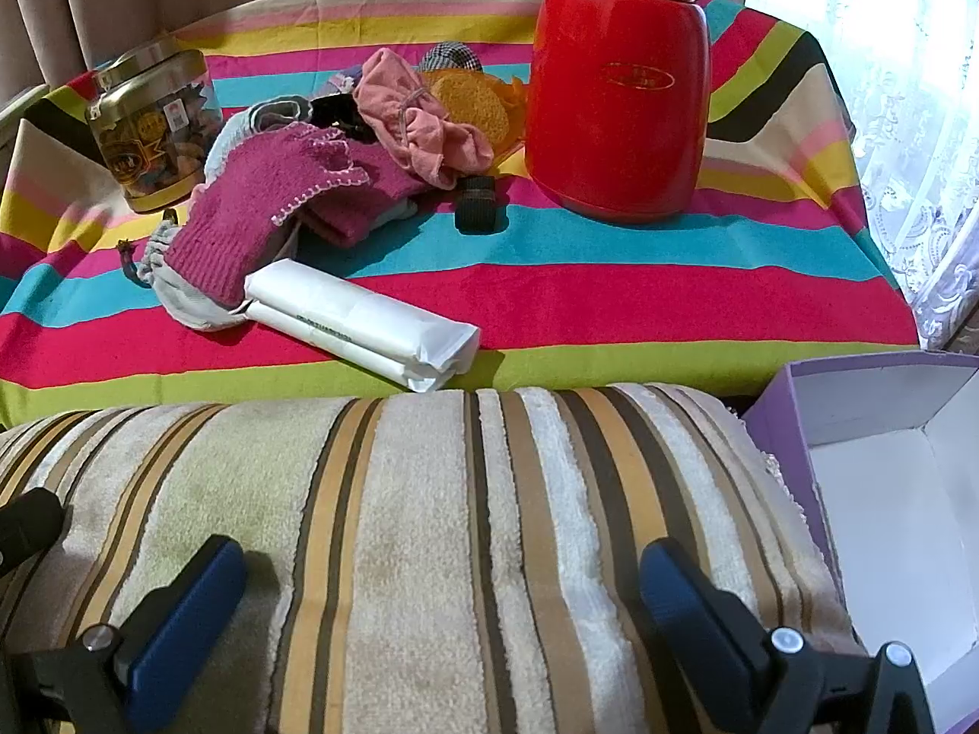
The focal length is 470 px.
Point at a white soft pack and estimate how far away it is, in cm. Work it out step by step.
Pixel: (360, 324)
Endpoints: (345, 360), (370, 290)
Size in pixels = sqrt((370 - 345)^2 + (360 - 290)^2) = 74 px
Actual size ≈ 3.7 cm
Distance = focal length * actual size / size in pixels = 470 * 3.7 / 74 = 23.5 cm
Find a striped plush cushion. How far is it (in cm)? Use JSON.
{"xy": [437, 576], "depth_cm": 10.7}
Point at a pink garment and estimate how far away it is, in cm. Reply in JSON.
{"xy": [413, 119], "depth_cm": 27.0}
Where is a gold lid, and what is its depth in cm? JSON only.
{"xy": [142, 61], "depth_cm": 28.0}
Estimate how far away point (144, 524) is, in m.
0.118
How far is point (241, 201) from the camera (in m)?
0.252
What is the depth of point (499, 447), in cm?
14.0
